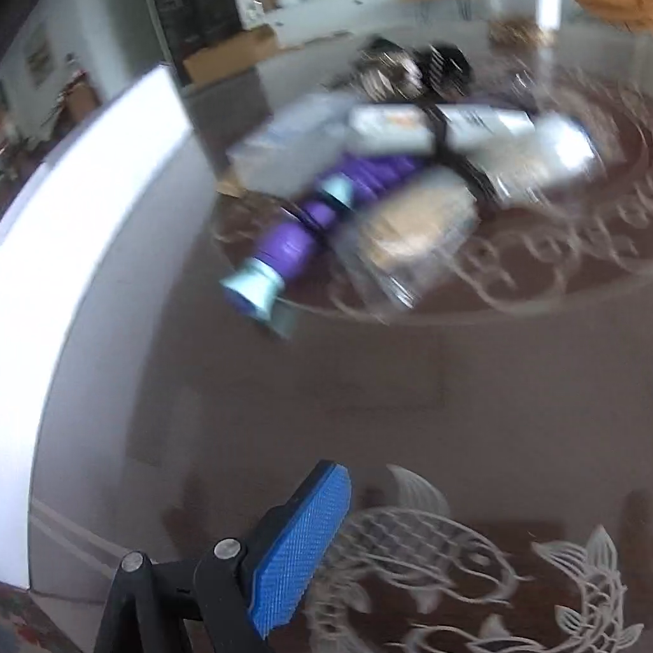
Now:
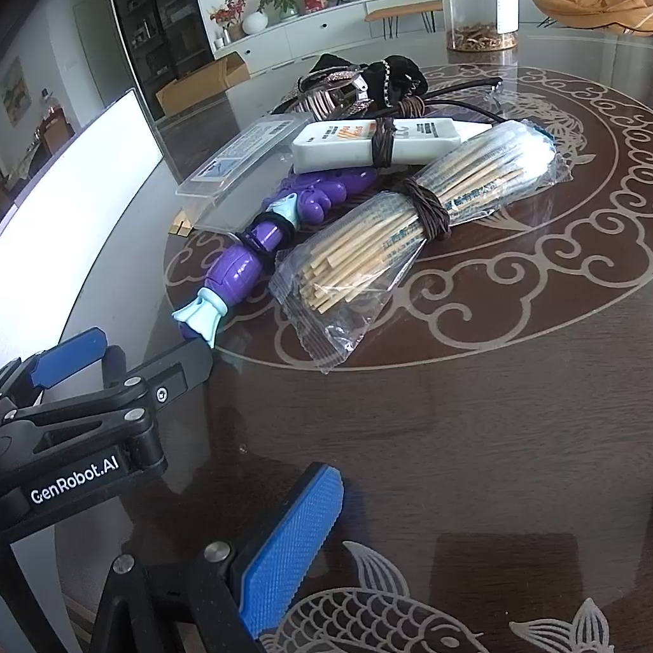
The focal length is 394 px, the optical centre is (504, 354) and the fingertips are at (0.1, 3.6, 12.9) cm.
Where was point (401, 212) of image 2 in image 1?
[458, 190]
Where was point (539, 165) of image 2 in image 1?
[580, 157]
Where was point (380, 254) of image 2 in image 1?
[439, 224]
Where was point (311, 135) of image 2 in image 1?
[364, 117]
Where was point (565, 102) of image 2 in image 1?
[599, 100]
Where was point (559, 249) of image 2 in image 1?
[590, 235]
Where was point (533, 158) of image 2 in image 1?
[576, 150]
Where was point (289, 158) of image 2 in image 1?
[339, 134]
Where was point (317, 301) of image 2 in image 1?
[381, 260]
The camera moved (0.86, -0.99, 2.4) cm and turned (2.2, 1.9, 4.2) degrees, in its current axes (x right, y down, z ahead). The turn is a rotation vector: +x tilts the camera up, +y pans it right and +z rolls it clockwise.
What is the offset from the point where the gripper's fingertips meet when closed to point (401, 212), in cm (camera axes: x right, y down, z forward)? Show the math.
Match in image 1: (458, 190)
Lens distortion: too large to triangulate
Depth ≈ 13.9 cm
Right of the camera ≈ -3.9 cm
Down from the camera ≈ -5.4 cm
From the fingertips = (right, down, depth) − fingertips = (-3.9, -5.4, 13.9) − (0.1, 3.6, 12.9) = (-4.0, -9.0, 1.0) cm
Between the fingers? no
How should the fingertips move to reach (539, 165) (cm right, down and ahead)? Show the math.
Match in image 1: (580, 157)
Lens distortion: too large to triangulate
Depth ≈ 16.1 cm
Right of the camera ≈ 1.6 cm
Down from the camera ≈ -8.5 cm
From the fingertips = (right, down, depth) − fingertips = (1.6, -8.5, 16.1) − (0.1, 3.6, 12.9) = (1.5, -12.1, 3.2) cm
Between the fingers? no
